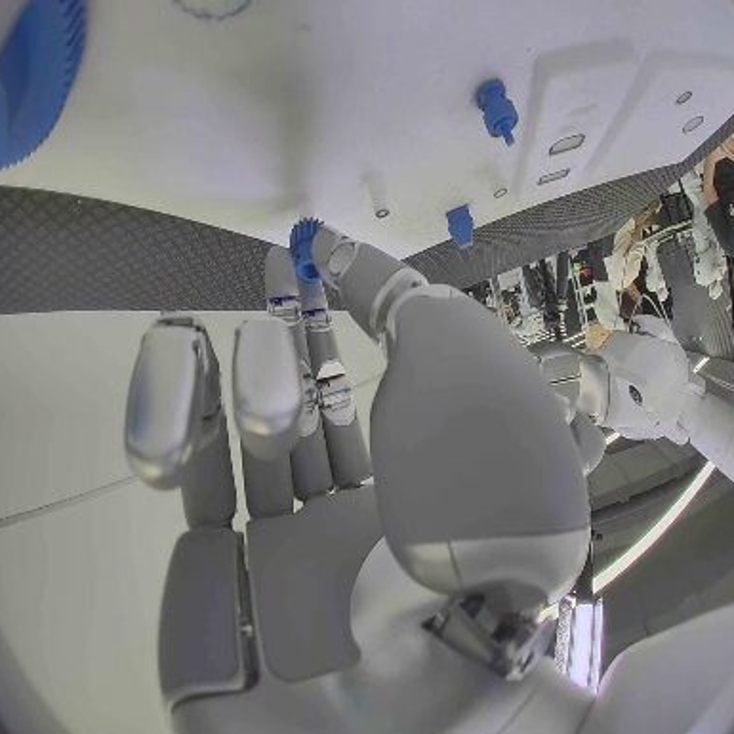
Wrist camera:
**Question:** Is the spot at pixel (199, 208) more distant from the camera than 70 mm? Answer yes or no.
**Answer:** Yes.

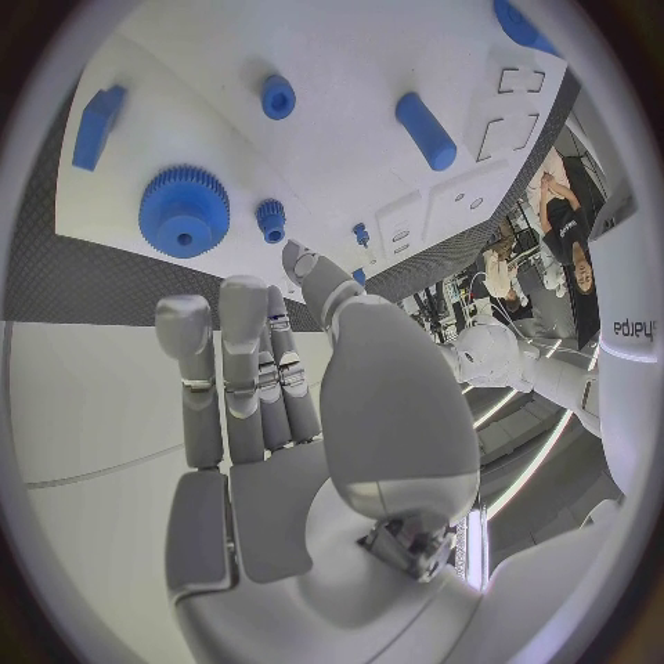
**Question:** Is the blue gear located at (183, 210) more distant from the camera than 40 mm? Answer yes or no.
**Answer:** Yes.

